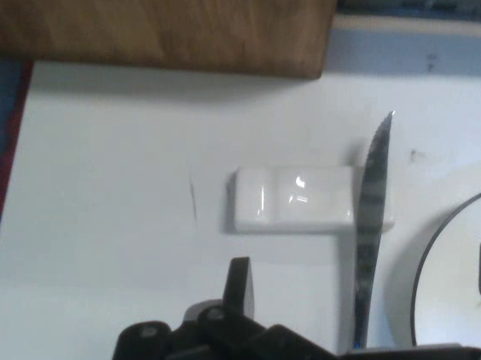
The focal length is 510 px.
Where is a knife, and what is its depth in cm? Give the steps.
Location: (368, 231)
Endpoints: (356, 228), (382, 231)
Span in the image = √((382 - 356)² + (231 - 228)²) = 26 px
Physical span ≈ 1.7 cm
Distance from the camera = focal length × physical span / span in the image = 510 × 1.7 / 26 = 33.3 cm
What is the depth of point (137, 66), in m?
0.386
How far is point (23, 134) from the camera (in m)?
0.371
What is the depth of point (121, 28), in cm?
33.6
